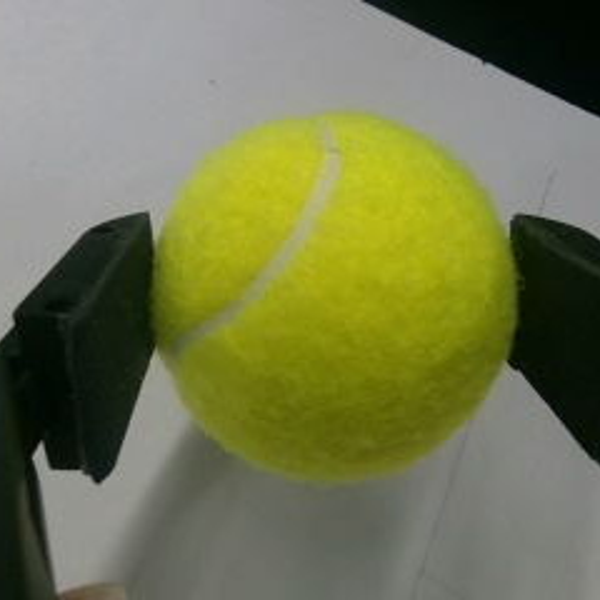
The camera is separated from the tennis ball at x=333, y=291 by 8 cm.
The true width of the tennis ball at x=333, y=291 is 6 cm.
